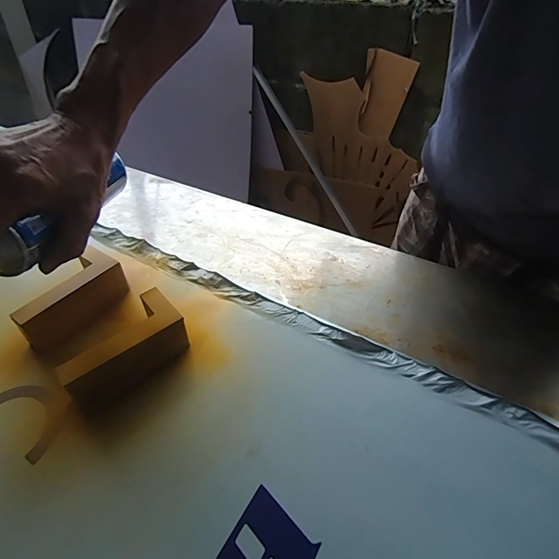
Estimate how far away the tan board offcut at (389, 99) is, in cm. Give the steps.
Edge pixels: (394, 53), (365, 134)
True size ≈ 24.9 cm
Size in the image = √((394 - 365)² + (134 - 53)²) = 86 px
Focal length ≈ 360 px
Depth = focal length · true size / size in the image = 360 · 24.9 / 86 = 104.2 cm
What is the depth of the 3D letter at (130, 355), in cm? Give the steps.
Edge pixels: (72, 401), (177, 310)
True size ≈ 13.1 cm
Size in the image = √((177 - 72)² + (401 - 310)²) = 139 px
Depth = focal length · true size / size in the image = 360 · 13.1 / 139 = 33.9 cm
